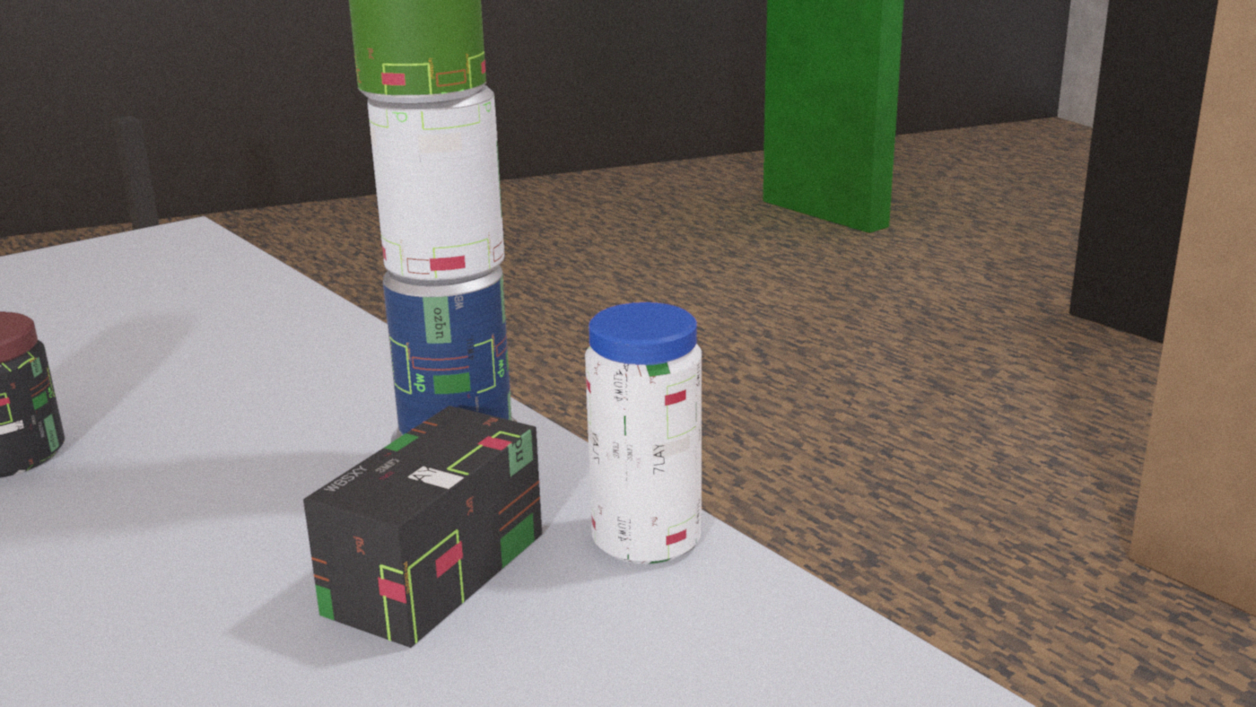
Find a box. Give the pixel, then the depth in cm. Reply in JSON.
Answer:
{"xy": [423, 523], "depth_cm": 64.2}

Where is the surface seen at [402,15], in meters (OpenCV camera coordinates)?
(-0.123, -0.184, 0.674)

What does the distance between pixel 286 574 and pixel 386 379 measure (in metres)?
0.28

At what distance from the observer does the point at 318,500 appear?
0.65 metres

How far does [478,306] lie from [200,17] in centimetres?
348.3

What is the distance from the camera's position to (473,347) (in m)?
0.76

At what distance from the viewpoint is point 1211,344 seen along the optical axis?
6.071 feet

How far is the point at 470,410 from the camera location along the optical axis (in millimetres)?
772

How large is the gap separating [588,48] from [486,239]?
3706 millimetres

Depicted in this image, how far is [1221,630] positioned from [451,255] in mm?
1600

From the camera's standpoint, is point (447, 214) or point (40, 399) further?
point (40, 399)

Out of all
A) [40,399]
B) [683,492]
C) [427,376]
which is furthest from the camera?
[40,399]

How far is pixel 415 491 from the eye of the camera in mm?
655

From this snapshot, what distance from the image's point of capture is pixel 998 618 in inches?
75.68

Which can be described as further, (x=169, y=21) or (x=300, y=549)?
(x=169, y=21)

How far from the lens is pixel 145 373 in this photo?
0.99m

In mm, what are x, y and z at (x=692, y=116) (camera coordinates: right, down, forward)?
(235, -871, 4545)

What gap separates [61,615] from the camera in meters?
0.69
